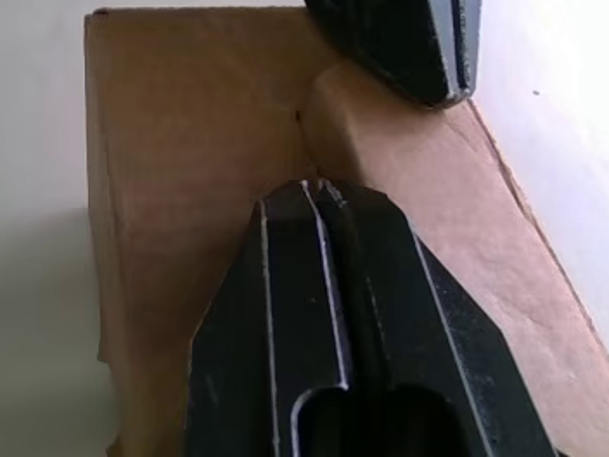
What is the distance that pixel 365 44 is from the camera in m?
0.112

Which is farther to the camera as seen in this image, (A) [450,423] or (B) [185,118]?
(B) [185,118]

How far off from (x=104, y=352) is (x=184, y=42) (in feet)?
0.201

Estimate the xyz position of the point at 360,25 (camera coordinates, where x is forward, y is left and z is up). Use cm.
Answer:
(11.2, -0.9, 3.4)

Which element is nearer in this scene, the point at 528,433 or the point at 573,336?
the point at 528,433

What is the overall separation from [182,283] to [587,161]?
0.475 feet

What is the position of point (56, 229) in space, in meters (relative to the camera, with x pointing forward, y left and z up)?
(0.142, 0.053, 0.000)

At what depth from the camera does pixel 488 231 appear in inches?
4.10

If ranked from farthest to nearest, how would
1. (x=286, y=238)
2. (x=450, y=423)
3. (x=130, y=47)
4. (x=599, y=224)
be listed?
(x=599, y=224) > (x=130, y=47) > (x=286, y=238) > (x=450, y=423)

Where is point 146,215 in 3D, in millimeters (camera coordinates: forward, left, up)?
(99, 23, 2)

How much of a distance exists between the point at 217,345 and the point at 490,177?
6.2cm

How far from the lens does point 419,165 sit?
10.7 centimetres

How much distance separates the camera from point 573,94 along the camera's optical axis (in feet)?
0.695

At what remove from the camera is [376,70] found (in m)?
0.113

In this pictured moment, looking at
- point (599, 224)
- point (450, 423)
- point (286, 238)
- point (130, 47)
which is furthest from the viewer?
point (599, 224)

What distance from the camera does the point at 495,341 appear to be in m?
0.072

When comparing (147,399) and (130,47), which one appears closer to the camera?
(147,399)

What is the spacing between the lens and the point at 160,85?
0.366 feet

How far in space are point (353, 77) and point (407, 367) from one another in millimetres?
63

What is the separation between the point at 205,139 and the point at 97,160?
0.77 inches

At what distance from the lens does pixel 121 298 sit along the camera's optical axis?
0.093 meters

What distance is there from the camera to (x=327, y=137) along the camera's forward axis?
10.8 centimetres
